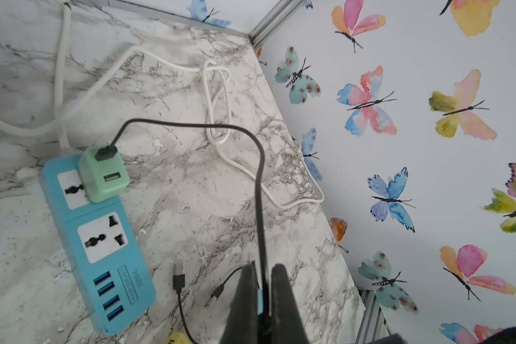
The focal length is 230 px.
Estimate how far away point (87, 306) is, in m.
0.212
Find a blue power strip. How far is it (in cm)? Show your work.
Position in the image: (93, 226)
Edge pixels: (67, 156), (130, 323)
Apparent size = sqrt((130 - 67)^2 + (323 - 156)^2) = 178 px
True size: about 16.0 cm
Depth = focal length * true size / apparent size = 230 * 16.0 / 178 = 20.7 cm
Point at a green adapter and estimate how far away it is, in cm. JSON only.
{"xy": [102, 168], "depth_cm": 19.9}
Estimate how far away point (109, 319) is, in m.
0.204
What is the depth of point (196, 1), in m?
0.458
